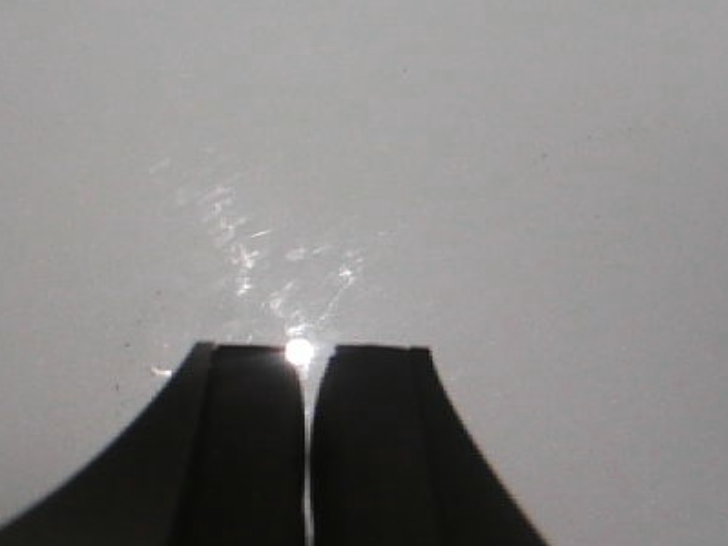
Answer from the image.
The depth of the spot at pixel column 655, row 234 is 42 cm.
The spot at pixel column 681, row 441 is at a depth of 36 cm.
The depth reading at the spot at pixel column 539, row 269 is 41 cm.
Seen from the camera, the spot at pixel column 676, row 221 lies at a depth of 42 cm.
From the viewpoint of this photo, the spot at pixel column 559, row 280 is 41 cm away.
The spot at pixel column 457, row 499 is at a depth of 9 cm.
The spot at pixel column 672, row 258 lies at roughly 41 cm from the camera.
